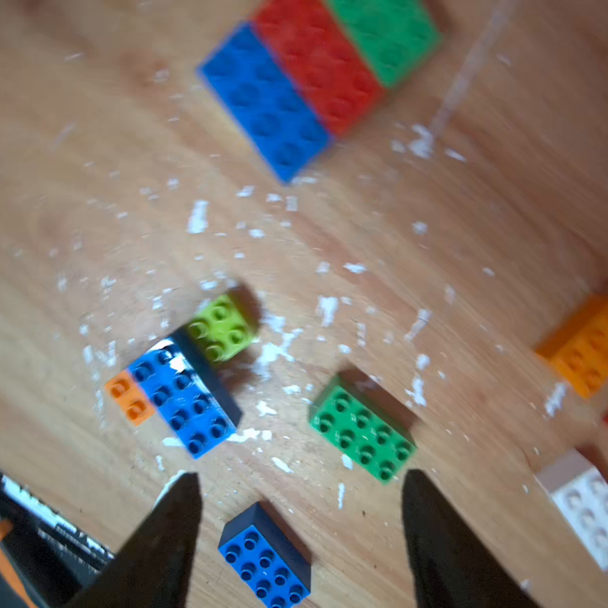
Prompt: If a cursor moved straight across the picture from right to left, would it pass the small blue lego brick at x=271, y=566 before the orange brick at x=599, y=338?
1. yes
2. no
Response: 2. no

Prompt: Suppose the orange brick at x=599, y=338 leans over sideways onto the small blue lego brick at x=271, y=566. Which side of the orange brick at x=599, y=338 should be propped, right or left, camera's view?
1. left
2. right
Response: 1. left

